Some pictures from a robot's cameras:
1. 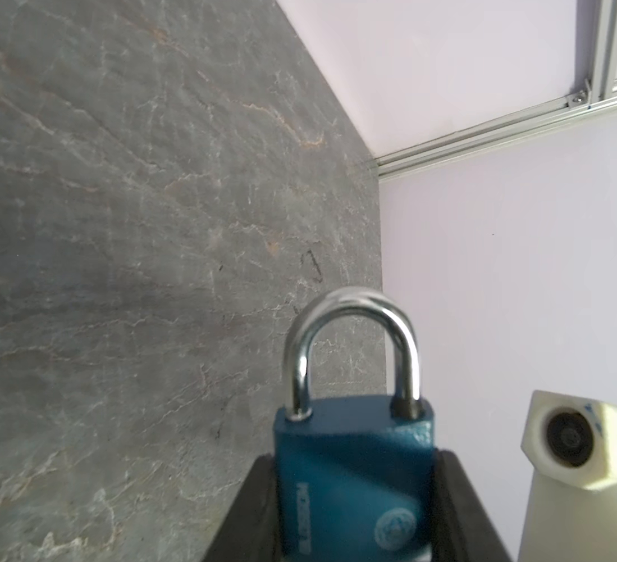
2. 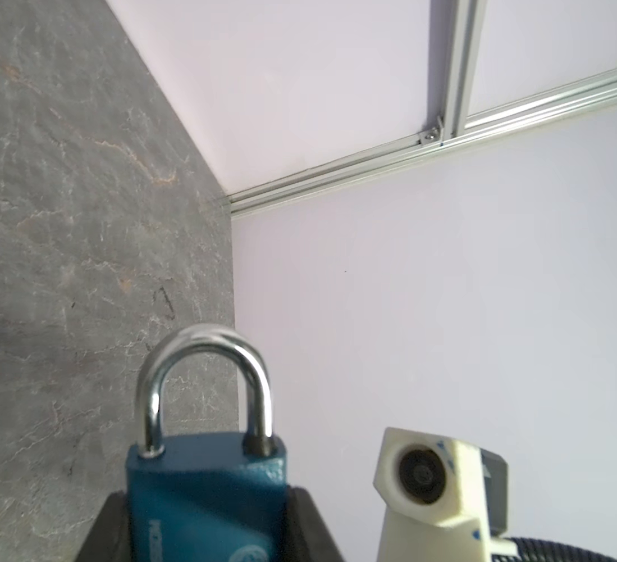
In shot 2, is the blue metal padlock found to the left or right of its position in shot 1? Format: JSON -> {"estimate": "left"}
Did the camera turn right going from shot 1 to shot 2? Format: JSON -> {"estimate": "yes"}
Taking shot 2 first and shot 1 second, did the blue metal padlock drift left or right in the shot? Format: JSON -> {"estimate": "right"}
